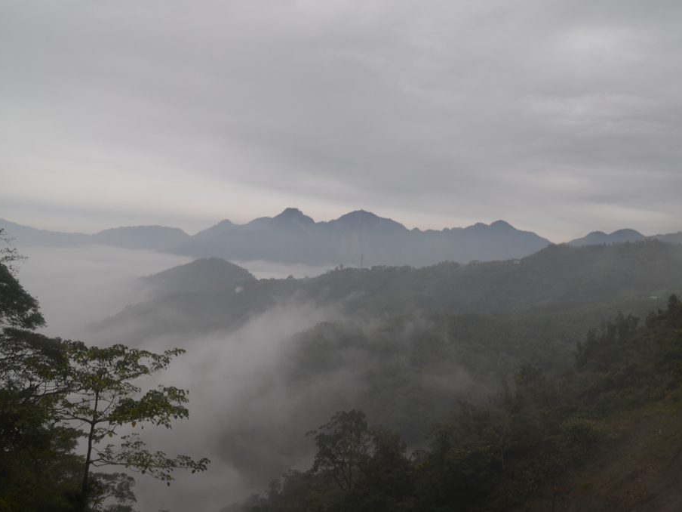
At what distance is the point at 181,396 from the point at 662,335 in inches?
1075

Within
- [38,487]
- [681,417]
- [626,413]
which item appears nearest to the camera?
[38,487]

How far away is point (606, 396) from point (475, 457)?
337 inches

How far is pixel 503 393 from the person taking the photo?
37.8 m

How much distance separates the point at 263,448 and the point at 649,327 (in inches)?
2935

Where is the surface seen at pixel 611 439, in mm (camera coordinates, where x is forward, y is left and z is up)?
(15332, -11048, -7514)

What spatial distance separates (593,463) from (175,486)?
77.6 metres

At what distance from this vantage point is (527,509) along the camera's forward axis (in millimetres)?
14541

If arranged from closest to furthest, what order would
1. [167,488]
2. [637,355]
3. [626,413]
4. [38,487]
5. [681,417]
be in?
[38,487], [681,417], [626,413], [637,355], [167,488]

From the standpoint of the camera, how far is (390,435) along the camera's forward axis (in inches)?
915

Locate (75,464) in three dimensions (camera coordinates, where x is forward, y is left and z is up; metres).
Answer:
(12.50, 9.16, -7.18)

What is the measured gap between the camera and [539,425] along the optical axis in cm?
1943

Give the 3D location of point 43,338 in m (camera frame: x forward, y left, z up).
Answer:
(12.07, 9.91, -2.75)

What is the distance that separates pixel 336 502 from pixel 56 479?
12.3 meters

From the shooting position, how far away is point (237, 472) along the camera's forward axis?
75.1 m

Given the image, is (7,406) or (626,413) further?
(626,413)

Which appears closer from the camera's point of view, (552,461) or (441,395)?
(552,461)

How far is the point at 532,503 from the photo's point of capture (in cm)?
1473

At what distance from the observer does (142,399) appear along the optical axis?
6601 mm

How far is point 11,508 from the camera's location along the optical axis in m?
5.54

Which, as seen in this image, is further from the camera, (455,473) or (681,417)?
(455,473)

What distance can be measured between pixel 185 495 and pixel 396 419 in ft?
138

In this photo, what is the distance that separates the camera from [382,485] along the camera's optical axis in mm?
19802
